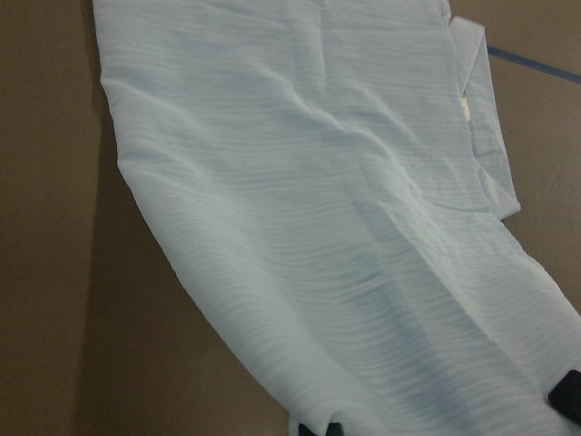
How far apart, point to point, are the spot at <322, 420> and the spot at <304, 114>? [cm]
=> 24 centimeters
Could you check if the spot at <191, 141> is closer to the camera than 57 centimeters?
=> yes
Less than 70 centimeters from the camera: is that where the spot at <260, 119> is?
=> yes
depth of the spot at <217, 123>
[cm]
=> 32 centimeters
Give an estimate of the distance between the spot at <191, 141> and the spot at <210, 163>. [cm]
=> 2 centimeters
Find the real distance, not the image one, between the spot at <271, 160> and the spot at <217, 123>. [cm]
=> 5 centimeters
